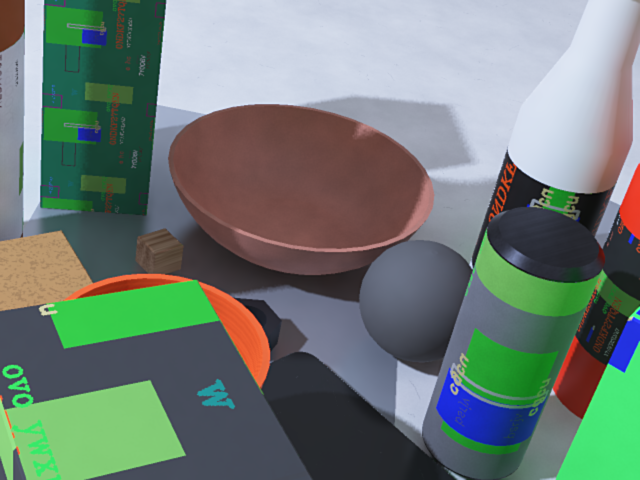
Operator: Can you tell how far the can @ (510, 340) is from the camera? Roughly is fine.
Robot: 45 cm
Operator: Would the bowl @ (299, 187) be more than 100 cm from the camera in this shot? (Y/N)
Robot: N
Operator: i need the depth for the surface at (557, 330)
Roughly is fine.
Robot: 45 cm
